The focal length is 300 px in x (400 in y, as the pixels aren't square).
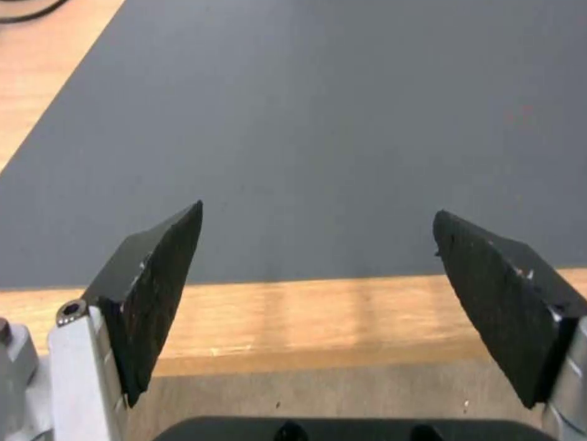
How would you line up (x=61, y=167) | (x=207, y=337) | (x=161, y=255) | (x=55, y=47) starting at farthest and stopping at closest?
(x=55, y=47), (x=61, y=167), (x=207, y=337), (x=161, y=255)

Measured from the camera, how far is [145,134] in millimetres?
273

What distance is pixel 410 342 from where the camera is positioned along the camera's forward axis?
0.545 ft

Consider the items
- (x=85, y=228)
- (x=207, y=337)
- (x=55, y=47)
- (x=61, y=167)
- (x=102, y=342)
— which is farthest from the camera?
(x=55, y=47)

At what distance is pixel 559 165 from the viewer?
0.223m

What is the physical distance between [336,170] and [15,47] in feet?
1.460

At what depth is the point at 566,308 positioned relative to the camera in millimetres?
76

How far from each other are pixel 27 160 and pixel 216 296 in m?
0.217

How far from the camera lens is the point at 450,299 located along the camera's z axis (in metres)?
0.176

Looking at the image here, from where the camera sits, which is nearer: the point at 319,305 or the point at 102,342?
the point at 102,342

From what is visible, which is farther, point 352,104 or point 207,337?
point 352,104

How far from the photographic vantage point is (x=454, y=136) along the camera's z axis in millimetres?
246

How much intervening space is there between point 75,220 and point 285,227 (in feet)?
0.522

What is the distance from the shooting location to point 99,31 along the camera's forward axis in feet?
1.308

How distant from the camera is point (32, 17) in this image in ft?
1.453

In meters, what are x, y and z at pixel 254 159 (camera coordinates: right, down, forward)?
(-0.031, -0.037, 0.247)

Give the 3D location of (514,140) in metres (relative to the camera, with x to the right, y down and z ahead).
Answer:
(0.176, -0.048, 0.240)

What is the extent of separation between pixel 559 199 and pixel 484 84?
0.111 meters

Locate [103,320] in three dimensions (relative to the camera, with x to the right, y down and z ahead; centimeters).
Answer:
(-4.9, 1.9, 7.7)

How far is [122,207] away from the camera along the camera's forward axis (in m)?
0.229

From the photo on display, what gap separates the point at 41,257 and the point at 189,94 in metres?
0.164

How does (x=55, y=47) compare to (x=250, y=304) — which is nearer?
(x=250, y=304)

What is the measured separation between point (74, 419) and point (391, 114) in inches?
10.39
